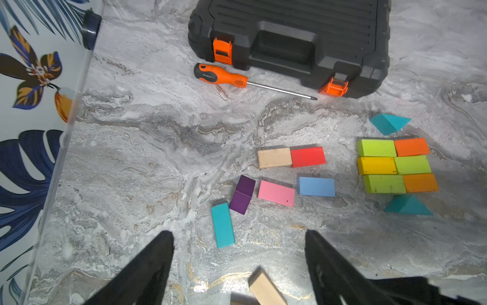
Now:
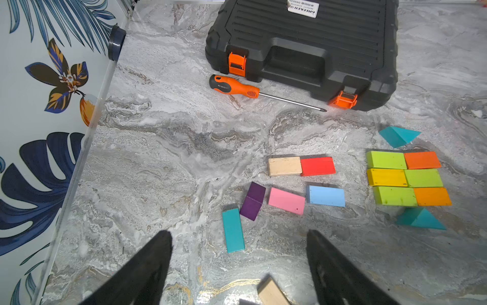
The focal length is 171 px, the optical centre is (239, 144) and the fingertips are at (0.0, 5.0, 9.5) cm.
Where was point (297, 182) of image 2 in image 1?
[287, 173]
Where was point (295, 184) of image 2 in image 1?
[285, 176]
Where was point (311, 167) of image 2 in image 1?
[301, 158]
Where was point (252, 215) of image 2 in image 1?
[242, 209]
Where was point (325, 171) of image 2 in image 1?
[315, 162]
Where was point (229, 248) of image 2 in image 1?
[219, 243]
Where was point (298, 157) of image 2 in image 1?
[288, 148]
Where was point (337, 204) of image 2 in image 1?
[328, 194]
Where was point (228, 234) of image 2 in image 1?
[217, 229]
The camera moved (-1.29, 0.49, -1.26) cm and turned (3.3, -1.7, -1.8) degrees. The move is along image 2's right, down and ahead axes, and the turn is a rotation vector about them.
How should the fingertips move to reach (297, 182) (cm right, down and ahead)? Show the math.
Same point in image 1: (287, 173)
Lens distortion: small
With the camera's turn undone = (287, 173) rotated by (-3.3, 1.7, 1.8) degrees = (292, 185)
Shift in x = 292 - 297 = -5 px, too small to triangulate
Depth ≈ 32.1 cm
Right of the camera ≈ 10.8 cm
Down from the camera ≈ 6.7 cm
From the fingertips = (right, down, depth) - fingertips = (10.8, 6.7, 32.1) - (0.0, 5.0, 9.5) = (10.8, 1.7, 22.6) cm
Would closing now pinch that exact spot? no
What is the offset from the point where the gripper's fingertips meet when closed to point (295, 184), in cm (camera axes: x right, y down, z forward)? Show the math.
Same point in image 1: (285, 176)
Lens distortion: small
With the camera's turn undone = (285, 176) rotated by (-3.3, 1.7, 1.8) degrees = (290, 188)
Shift in x = 290 - 295 = -5 px, too small to triangulate
Depth ≈ 31.9 cm
Right of the camera ≈ 10.4 cm
Down from the camera ≈ 7.1 cm
From the fingertips = (right, down, depth) - fingertips = (10.4, 7.1, 31.9) - (0.0, 5.0, 9.5) = (10.4, 2.1, 22.4) cm
Would closing now pinch that exact spot? no
